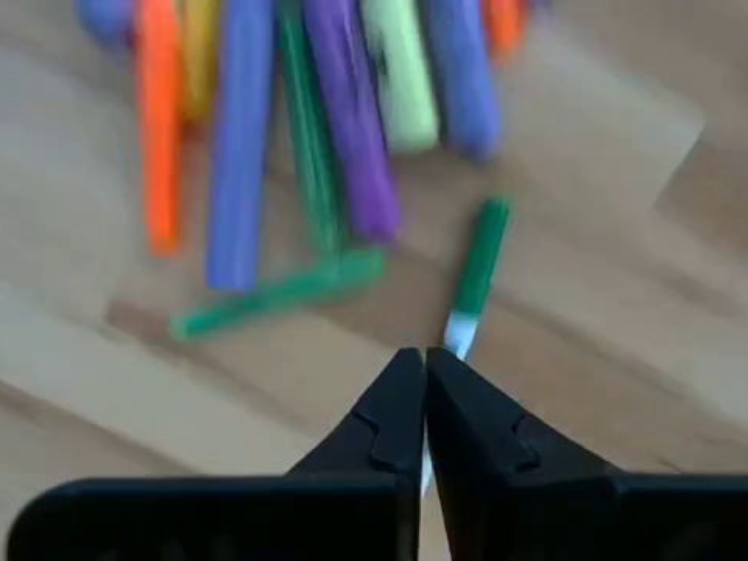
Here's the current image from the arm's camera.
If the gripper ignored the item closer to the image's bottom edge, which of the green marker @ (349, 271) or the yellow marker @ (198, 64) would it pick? the yellow marker
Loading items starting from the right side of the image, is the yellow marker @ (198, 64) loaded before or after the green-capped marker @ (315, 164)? after
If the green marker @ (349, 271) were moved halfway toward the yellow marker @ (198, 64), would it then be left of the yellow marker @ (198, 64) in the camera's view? no
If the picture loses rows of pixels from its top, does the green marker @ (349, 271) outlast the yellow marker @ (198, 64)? yes
